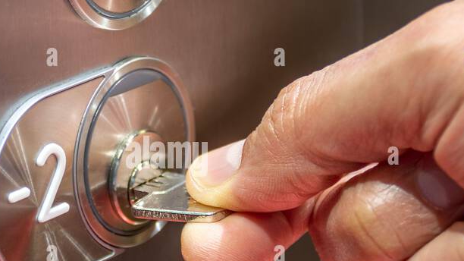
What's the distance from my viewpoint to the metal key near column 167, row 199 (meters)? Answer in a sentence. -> As far as I can tell, the metal key near column 167, row 199 is 0.332 m from the camera.
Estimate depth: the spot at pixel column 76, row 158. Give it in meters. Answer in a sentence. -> Measured from the camera, the spot at pixel column 76, row 158 is 0.326 m away.
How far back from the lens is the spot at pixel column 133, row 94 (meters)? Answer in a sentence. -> The spot at pixel column 133, row 94 lies at roughly 0.342 m from the camera.
